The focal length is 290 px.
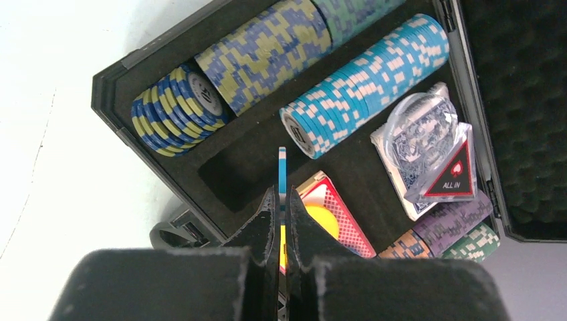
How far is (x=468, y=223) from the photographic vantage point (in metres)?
0.246

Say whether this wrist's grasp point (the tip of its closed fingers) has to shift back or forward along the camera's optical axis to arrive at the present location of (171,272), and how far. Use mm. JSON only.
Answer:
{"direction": "back", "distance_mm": 117}

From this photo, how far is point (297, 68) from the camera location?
0.160m

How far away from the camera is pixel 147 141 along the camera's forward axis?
14.7cm

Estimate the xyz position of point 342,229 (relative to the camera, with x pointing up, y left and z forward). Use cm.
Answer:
(-5.1, -4.1, 21.1)

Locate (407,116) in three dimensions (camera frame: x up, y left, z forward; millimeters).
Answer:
(30, -82, 195)

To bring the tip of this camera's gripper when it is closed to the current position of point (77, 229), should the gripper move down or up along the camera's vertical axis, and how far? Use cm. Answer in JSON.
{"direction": "down", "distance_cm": 3.4}

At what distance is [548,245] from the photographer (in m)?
0.348

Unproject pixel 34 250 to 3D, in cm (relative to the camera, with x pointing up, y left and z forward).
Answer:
(-6.5, 18.3, 20.8)

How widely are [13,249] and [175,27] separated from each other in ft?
0.652

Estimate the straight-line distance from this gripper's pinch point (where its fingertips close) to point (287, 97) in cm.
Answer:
6.1

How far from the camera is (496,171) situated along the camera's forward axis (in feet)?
0.835

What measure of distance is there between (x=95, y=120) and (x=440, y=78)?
9.53 inches

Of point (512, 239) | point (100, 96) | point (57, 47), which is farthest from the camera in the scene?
point (512, 239)

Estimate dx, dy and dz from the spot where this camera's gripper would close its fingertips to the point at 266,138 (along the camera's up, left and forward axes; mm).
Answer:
(32, 12, 51)

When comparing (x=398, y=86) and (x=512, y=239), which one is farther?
(x=512, y=239)

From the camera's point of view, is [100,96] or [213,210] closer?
[100,96]

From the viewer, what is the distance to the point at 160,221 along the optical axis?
23.0 cm

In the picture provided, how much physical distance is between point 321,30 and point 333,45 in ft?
0.046

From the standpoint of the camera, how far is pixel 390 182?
0.223 meters

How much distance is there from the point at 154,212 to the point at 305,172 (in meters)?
0.125

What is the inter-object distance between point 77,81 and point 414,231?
10.86 inches

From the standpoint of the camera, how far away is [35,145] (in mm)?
186

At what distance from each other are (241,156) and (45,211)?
0.144m

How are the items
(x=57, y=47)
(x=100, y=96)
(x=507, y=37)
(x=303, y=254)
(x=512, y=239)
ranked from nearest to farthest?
(x=303, y=254) → (x=100, y=96) → (x=57, y=47) → (x=507, y=37) → (x=512, y=239)

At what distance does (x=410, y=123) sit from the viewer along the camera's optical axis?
19.4cm

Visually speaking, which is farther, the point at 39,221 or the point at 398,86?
the point at 39,221
